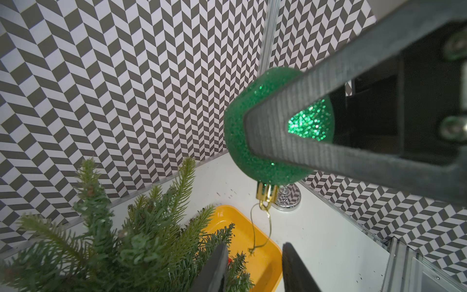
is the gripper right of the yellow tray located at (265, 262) No
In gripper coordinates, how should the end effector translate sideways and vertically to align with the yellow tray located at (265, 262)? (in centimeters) Right by 6 centimeters, down by 37 centimeters
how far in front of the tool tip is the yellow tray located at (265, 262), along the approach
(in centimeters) About 22 centimeters
